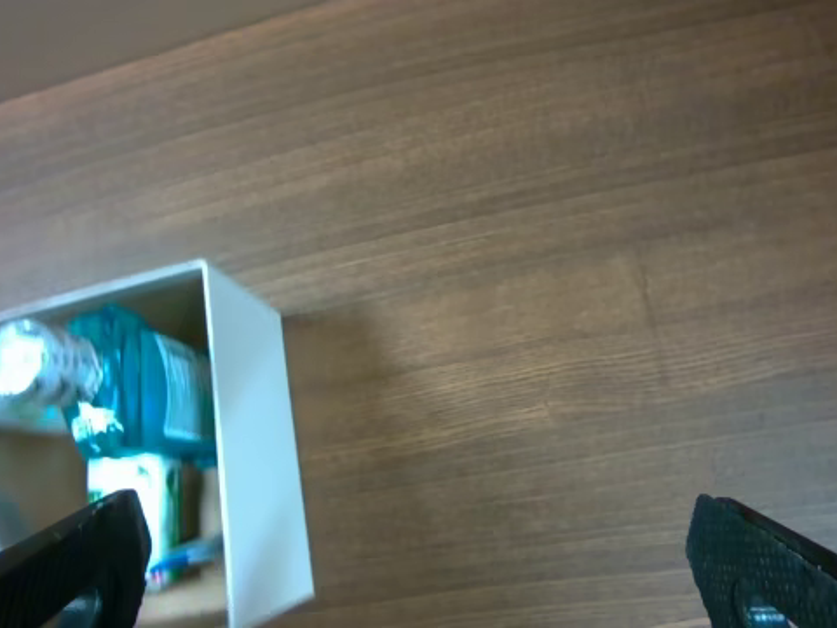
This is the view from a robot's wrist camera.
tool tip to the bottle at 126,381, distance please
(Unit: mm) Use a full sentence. Distance from the claw tips to the bottle at 126,381 is estimated at 222 millimetres.
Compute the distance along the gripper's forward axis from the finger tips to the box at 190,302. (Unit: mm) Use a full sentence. Ignoring sideways offset, the box is ahead of the fingertips along the gripper's pointing direction by 243 millimetres.
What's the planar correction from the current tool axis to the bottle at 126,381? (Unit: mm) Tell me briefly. The gripper should go 145 millimetres left and 68 millimetres down.
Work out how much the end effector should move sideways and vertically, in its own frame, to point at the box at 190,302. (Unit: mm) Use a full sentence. It's 149 millimetres left and 67 millimetres down in the gripper's frame.
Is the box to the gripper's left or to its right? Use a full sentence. To grasp the box, the jaws have to slide left.
